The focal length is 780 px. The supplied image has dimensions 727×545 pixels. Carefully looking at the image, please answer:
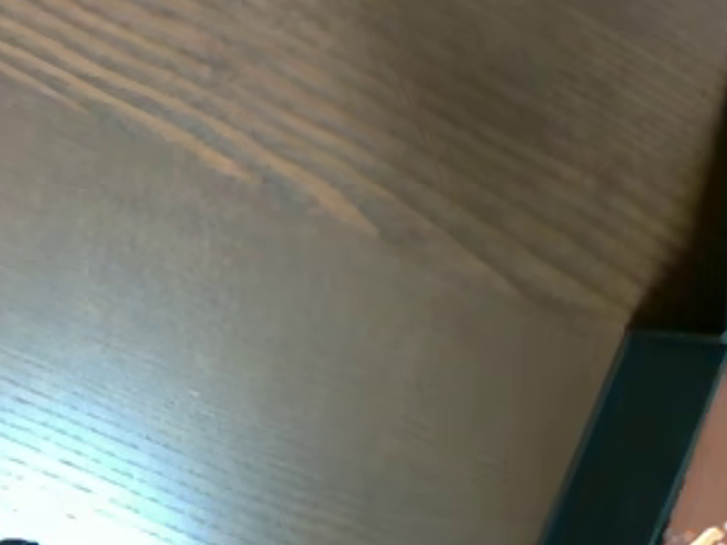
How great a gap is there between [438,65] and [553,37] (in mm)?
60

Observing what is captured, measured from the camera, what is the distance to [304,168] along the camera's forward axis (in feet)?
1.180

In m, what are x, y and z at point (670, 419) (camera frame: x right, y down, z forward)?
(0.129, 0.062, 0.317)

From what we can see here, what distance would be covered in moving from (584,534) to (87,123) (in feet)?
0.939

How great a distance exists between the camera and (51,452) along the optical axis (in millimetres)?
341

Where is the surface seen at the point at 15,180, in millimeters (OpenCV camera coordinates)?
(-148, -39, 341)

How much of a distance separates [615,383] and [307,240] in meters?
0.165

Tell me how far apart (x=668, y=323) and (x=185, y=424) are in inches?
9.47

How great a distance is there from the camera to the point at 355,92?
36.4 cm

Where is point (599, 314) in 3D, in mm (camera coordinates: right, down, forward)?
(117, 21, 380)

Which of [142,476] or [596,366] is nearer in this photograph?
[142,476]

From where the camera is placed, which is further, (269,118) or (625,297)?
(625,297)

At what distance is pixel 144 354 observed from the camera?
13.68 inches

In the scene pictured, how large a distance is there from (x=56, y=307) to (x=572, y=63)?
0.872 feet

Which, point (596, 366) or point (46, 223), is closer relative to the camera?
point (46, 223)

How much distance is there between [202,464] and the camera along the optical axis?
35.0 cm

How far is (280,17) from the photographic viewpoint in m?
0.359

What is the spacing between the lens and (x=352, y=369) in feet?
1.185

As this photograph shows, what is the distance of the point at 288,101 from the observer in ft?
1.178

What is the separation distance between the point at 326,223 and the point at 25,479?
173 millimetres

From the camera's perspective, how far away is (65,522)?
341mm
